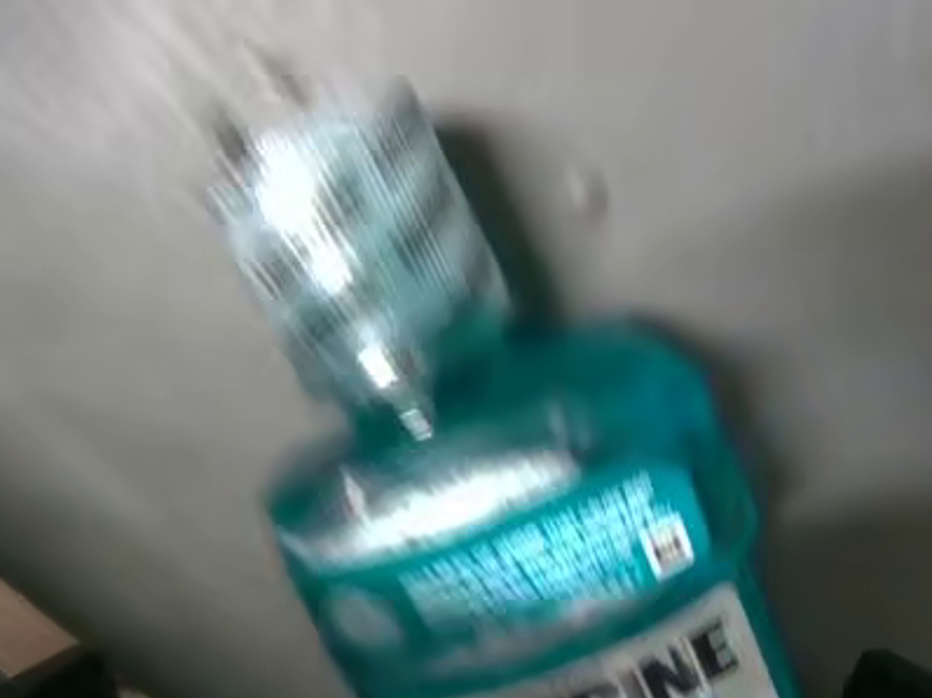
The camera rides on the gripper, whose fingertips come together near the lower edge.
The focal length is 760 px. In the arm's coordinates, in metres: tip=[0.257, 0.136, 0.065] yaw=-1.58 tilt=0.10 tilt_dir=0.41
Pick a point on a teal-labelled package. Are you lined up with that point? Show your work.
Teal-labelled package: at (518, 525)
Going straight down, the gripper lands at: (472, 612)
Gap right in the image ≈ 0.006 m
Gap up in the image ≈ 0.012 m
Image right, in the arm's axes = (cos(yaw), sin(yaw)) = (cos(-1.58), sin(-1.58)) = (-0.009, -1.000)
Image up, in the arm's axes = (-sin(yaw), cos(yaw)) = (1.000, -0.009)
Move = gap right · image right + gap up · image up = 0.006 · (-0.009, -1.000) + 0.012 · (1.000, -0.009) = (0.012, -0.006) m
New position = tip + move = (0.257, 0.136) + (0.012, -0.006) = (0.269, 0.130) m
Distance to move = √(0.012² + (-0.006)²) = 0.013 m
Lined up (within 0.02 m)? 0.013 < 0.02, so yes
